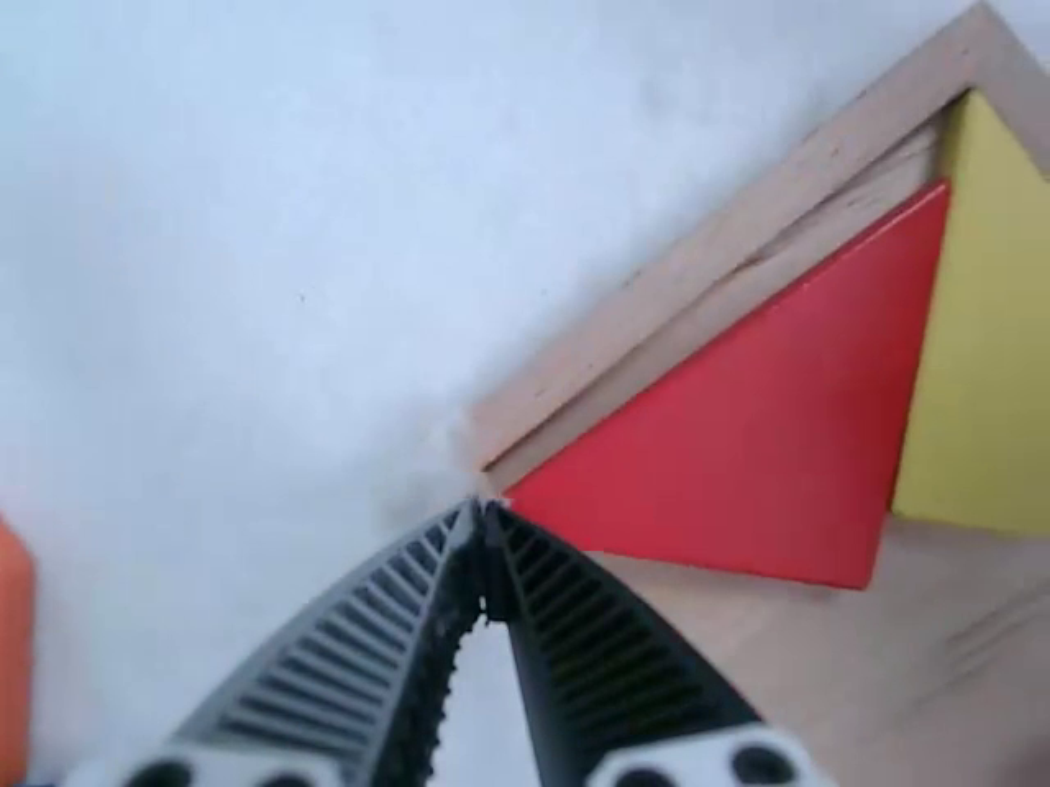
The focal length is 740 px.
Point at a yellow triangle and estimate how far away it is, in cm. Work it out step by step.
Location: (985, 328)
Edges: (970, 524), (1020, 142)
Apparent span = sqrt((1020 - 970)**2 + (524 - 142)**2) = 385 px
Physical span ~ 6.4 cm
Depth = focal length * physical span / apparent span = 740 * 6.4 / 385 = 12.3 cm
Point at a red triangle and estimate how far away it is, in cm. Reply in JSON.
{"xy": [755, 459], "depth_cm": 12.9}
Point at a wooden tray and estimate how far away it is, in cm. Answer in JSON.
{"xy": [707, 263], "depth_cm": 13.0}
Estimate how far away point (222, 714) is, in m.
0.083
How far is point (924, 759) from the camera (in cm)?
13.7
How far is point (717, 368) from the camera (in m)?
0.128
